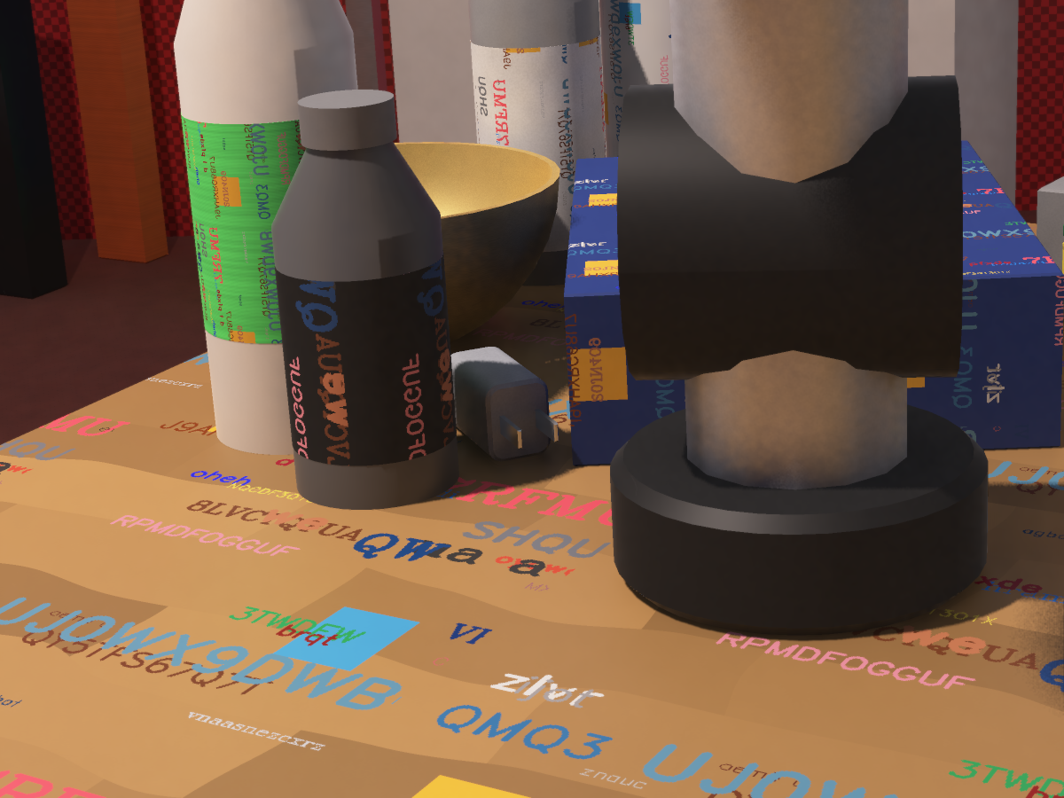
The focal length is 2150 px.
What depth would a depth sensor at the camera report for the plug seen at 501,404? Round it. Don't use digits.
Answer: seventy-one centimetres
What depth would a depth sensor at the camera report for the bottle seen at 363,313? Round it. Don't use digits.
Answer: sixty-six centimetres
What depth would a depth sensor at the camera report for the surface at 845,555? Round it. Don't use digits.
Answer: fifty-seven centimetres
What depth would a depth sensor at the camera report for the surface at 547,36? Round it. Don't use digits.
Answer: eighty-nine centimetres
